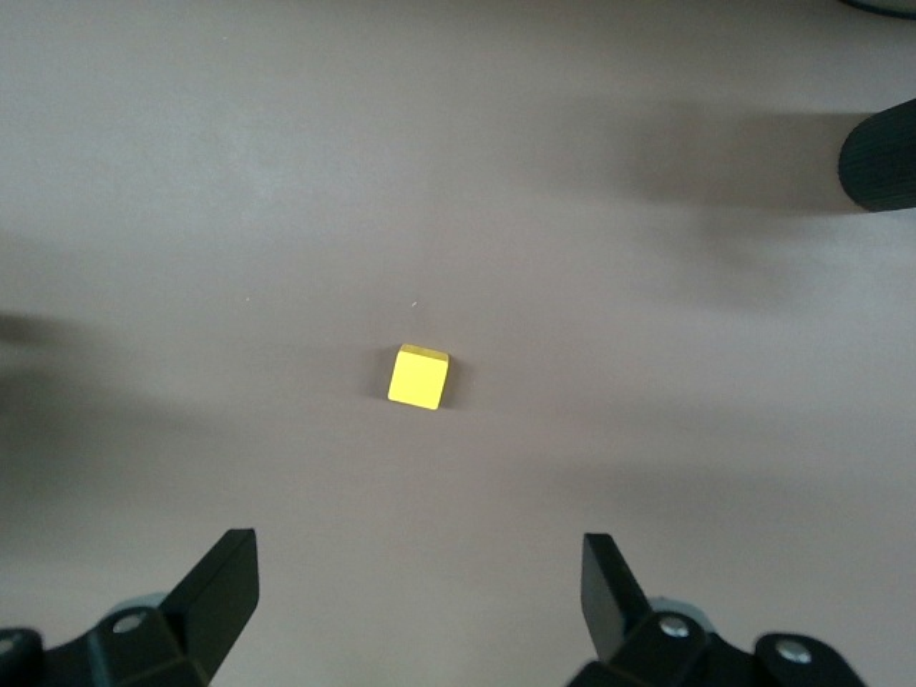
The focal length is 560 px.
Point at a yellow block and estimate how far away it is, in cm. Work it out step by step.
Pixel: (418, 379)
Opposite edges: (412, 404), (425, 349)
Size in the image = √((425 − 412)² + (404 − 349)²) = 57 px
Real size ≈ 5.4 cm
Depth = focal length × real size / size in the image = 560 × 5.4 / 57 = 53.1 cm
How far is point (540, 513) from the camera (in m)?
0.61
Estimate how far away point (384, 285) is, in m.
0.58
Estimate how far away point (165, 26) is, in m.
0.54
